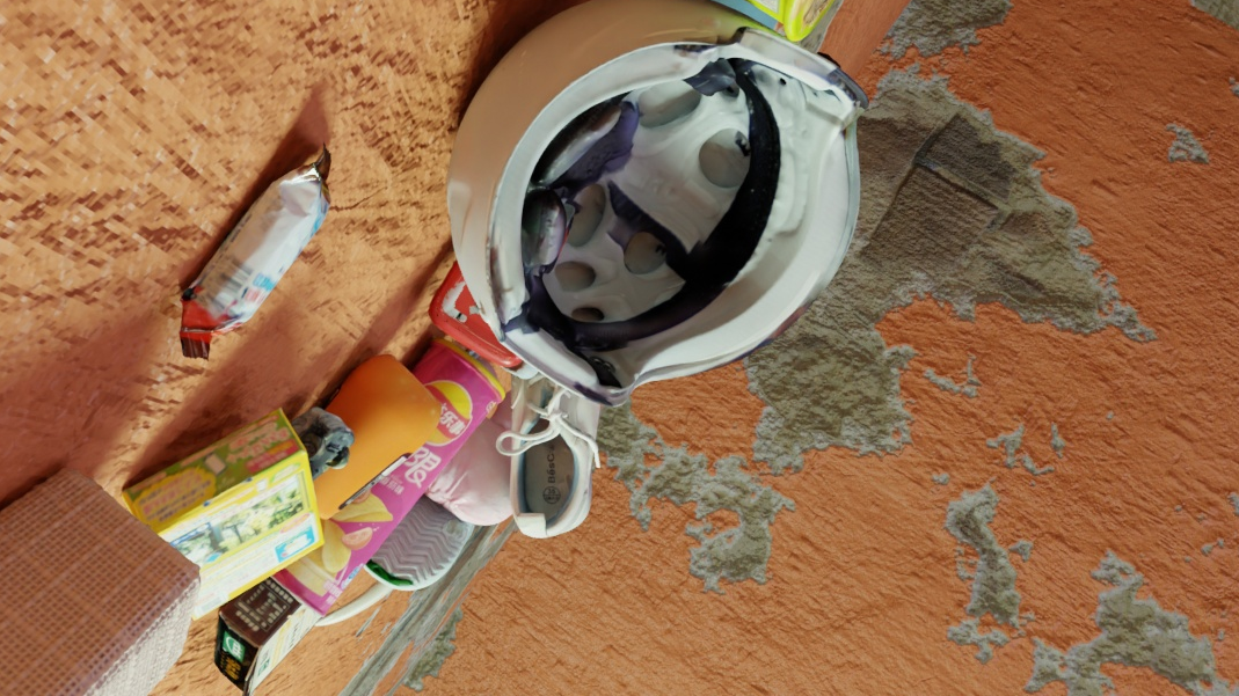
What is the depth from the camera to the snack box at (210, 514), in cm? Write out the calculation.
Opposite edges: (135, 516), (294, 429)
True size across the line of sight ≈ 9.8 cm
Size in the image = √((294 - 135)² + (516 - 429)²) = 181 px
Focal length ≈ 1060 px
Distance from the camera = focal length × true size / size in the image = 1060 × 9.8 / 181 = 57.4 cm
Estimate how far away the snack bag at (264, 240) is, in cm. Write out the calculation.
Opposite edges: (330, 159), (182, 349)
True size across the line of sight ≈ 10.1 cm
Size in the image = √((330 - 182)² + (349 - 159)²) = 241 px
Distance from the camera = focal length × true size / size in the image = 1060 × 10.1 / 241 = 44.4 cm
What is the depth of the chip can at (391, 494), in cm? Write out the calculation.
Opposite edges: (478, 357), (296, 598)
True size across the line of sight ≈ 22.3 cm
Size in the image = √((478 - 296)² + (598 - 357)²) = 302 px
Distance from the camera = focal length × true size / size in the image = 1060 × 22.3 / 302 = 78.3 cm
